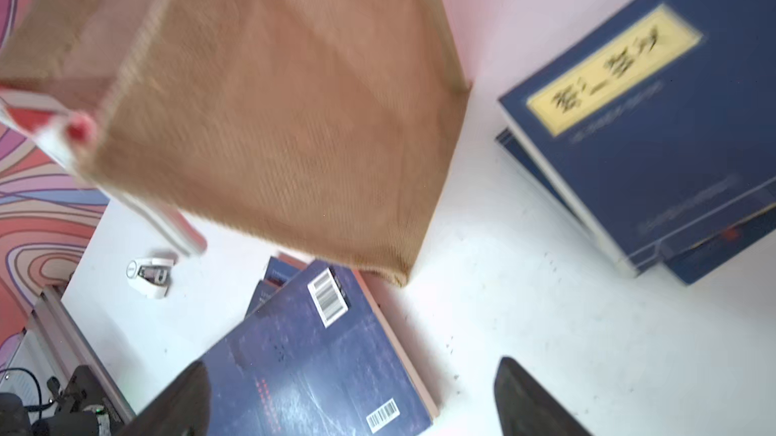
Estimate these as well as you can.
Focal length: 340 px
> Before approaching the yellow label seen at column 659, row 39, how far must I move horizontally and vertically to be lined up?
right: 19 centimeters; up: 7 centimeters
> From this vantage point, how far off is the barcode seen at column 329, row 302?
about 30 centimeters
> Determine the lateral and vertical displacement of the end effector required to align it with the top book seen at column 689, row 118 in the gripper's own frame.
right: 19 centimeters; up: 3 centimeters
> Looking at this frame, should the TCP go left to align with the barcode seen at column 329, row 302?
yes
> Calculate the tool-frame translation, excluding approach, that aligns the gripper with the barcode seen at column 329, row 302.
left: 2 centimeters; down: 13 centimeters
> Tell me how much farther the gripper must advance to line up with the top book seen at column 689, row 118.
about 13 centimeters
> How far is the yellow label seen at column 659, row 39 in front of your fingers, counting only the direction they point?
about 17 centimeters
